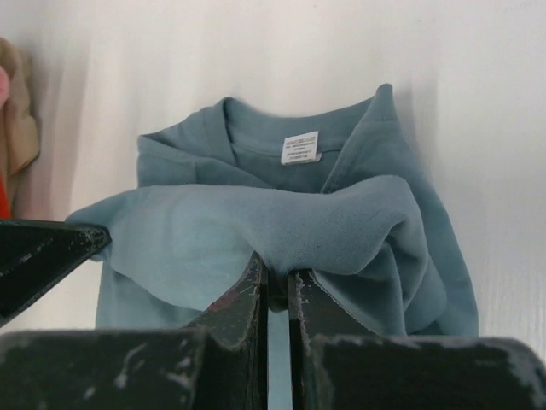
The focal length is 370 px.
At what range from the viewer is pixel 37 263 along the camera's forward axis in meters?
0.237

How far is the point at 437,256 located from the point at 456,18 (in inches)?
5.73

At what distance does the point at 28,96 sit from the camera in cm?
43.7

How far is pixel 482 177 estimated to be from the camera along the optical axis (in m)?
0.203

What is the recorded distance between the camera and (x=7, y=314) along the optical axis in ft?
0.722

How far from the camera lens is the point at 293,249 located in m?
0.128

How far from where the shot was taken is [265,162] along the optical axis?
26.7 centimetres

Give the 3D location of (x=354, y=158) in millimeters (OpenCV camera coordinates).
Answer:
(49, -28, 219)

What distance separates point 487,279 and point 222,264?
0.145 m

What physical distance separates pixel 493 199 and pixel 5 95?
46.0cm

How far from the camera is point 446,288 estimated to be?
200 mm

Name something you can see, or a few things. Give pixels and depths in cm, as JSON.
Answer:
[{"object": "beige cloth", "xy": [11, 111], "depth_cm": 41.7}]

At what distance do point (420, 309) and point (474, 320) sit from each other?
1.26 inches

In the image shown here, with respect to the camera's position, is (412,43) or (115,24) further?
(115,24)

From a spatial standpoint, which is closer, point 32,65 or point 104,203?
point 104,203

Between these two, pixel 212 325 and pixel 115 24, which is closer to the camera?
pixel 212 325

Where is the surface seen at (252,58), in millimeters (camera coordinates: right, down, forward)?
(-16, -116, 294)

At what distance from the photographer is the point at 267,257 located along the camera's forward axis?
13.0 cm
